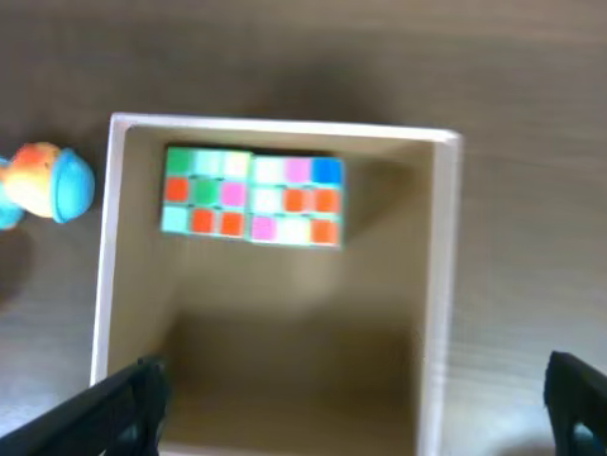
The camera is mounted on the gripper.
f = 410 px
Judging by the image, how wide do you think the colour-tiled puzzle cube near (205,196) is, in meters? 0.055
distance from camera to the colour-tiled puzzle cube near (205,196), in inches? 10.5
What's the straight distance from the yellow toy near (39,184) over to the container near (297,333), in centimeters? 21.4
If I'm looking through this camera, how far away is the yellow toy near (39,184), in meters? 0.287
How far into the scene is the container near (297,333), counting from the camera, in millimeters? 318
